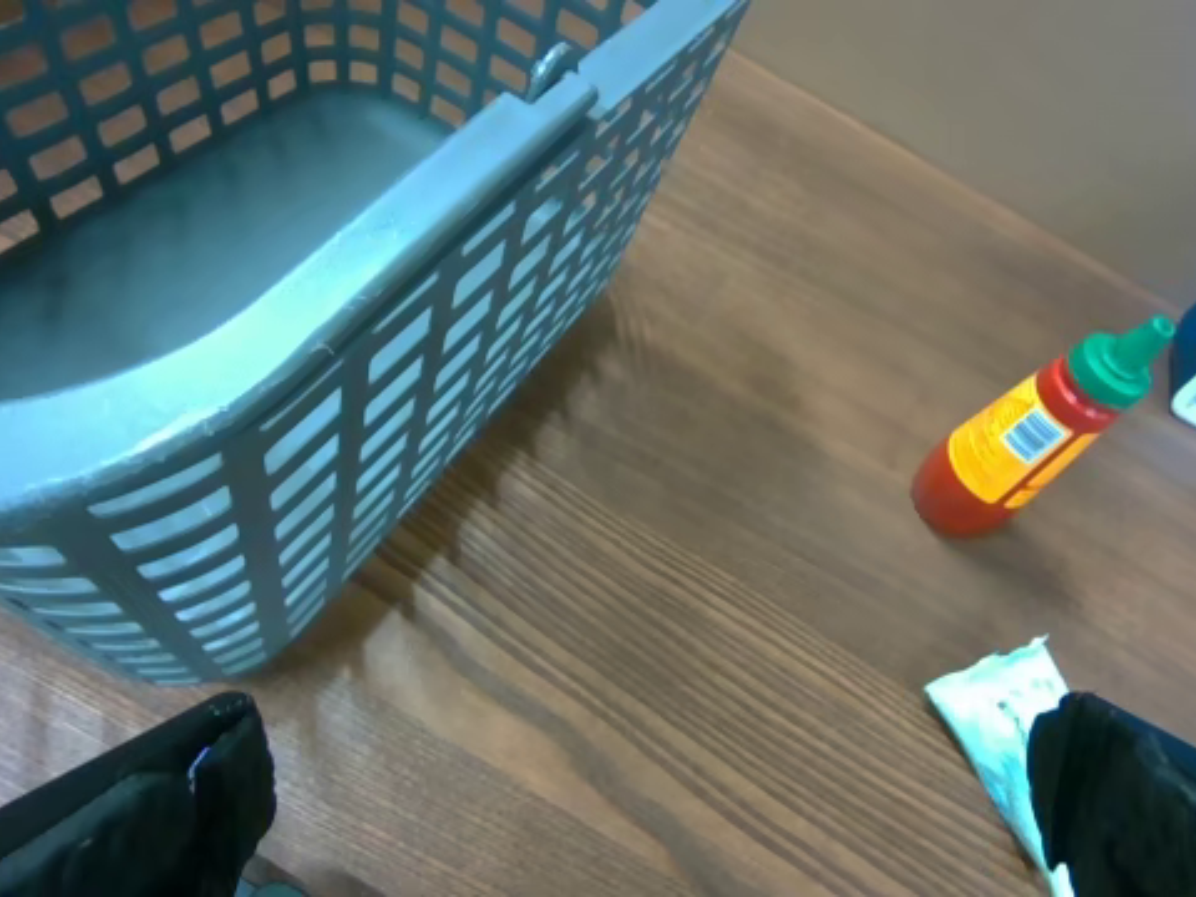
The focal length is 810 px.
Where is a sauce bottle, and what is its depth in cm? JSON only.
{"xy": [1017, 444], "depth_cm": 44.2}
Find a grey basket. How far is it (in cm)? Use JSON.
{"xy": [252, 220], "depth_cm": 45.6}
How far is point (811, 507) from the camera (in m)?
0.497
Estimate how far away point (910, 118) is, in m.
0.726
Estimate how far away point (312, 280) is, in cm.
13.4
